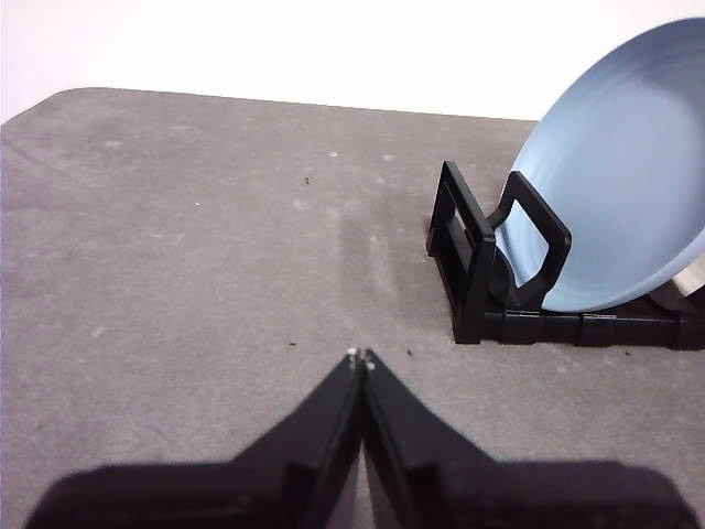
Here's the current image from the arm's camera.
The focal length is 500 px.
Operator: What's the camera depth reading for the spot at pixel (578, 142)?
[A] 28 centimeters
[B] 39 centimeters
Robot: B
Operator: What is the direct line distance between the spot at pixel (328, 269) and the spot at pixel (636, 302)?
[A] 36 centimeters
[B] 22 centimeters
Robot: B
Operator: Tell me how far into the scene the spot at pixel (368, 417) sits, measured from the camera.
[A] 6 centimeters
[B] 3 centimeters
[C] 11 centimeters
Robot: C
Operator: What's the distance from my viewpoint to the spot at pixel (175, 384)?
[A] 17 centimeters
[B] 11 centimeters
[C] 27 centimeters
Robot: C
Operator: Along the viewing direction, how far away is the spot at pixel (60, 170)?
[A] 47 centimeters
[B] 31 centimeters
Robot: A
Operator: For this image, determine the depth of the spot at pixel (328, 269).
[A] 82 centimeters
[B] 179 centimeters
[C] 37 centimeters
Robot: C
